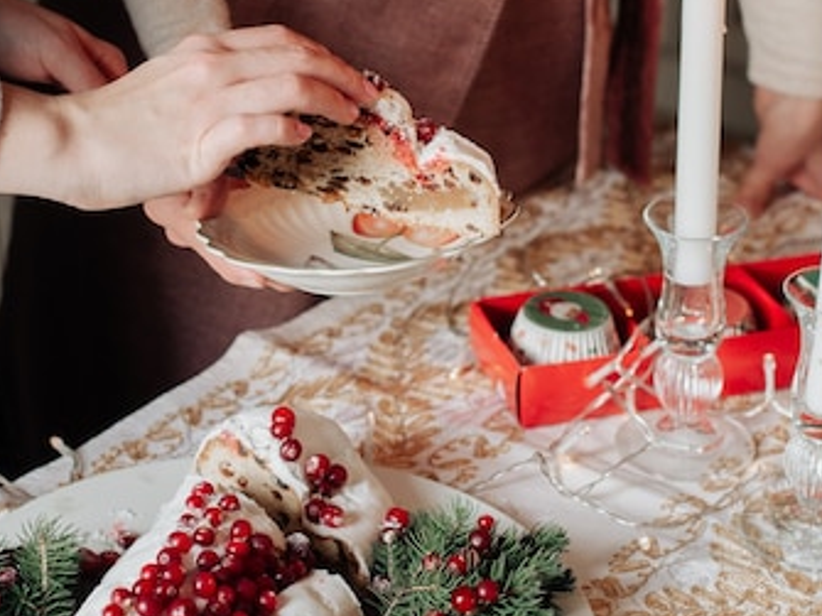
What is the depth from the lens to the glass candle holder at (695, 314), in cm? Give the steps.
Opposite edges: (669, 194), (677, 456)
True size parallel to the image plane: about 16.1 cm
Apparent size = sqrt((677 - 669)^2 + (456 - 194)^2) = 262 px
Focal length: about 1710 px
Distance = focal length * true size / apparent size = 1710 * 16.1 / 262 = 105.1 cm
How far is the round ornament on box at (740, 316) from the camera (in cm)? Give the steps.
Opposite edges: (731, 289), (731, 337)
True size parallel to the image plane: about 3.2 cm
Apparent size = 337 - 289 = 48 px
Distance = focal length * true size / apparent size = 1710 * 3.2 / 48 = 114.0 cm
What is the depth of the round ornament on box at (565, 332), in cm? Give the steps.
Opposite edges: (510, 332), (618, 332)
True size parallel to the image plane: about 7.0 cm
Apparent size = 618 - 510 = 108 px
Distance = focal length * true size / apparent size = 1710 * 7.0 / 108 = 110.8 cm
